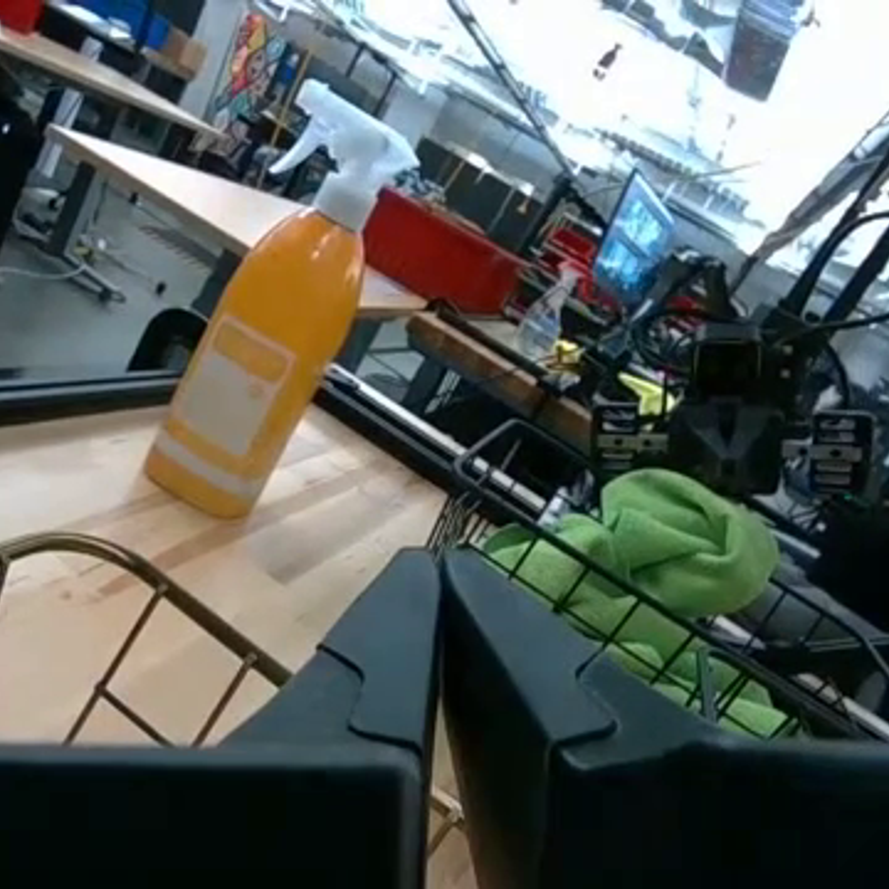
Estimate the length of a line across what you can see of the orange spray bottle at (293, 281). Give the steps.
Physical size ≈ 25.5 cm
Endpoints: (200, 506), (364, 115)
Size in pixels = √((364 - 200)² + (506 - 115)²) = 424 px
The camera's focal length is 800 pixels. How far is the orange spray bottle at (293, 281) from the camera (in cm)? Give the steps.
Depth = focal length × physical size / size in pixels = 800 × 25.5 / 424 = 48.1 cm
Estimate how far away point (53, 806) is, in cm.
3.4
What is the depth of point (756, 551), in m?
0.47
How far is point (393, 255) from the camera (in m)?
2.30
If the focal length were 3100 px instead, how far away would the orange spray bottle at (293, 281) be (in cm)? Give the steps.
Depth = focal length × physical size / size in pixels = 3100 × 25.5 / 424 = 186.4 cm
